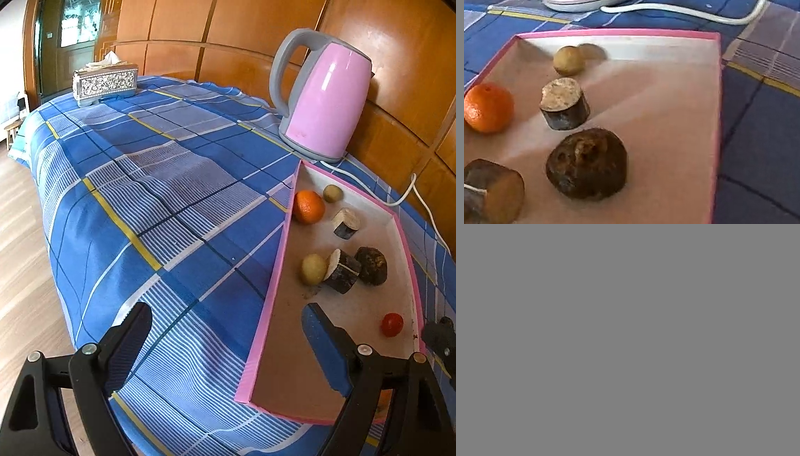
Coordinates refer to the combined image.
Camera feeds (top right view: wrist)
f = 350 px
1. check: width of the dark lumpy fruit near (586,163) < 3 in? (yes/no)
Yes
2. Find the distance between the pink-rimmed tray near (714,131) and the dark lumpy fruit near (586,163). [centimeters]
I'd say 7.4 cm.
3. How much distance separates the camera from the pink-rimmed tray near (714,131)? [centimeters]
That's 19.0 cm.
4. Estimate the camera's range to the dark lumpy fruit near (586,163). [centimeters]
The dark lumpy fruit near (586,163) sits about 19.2 cm away.
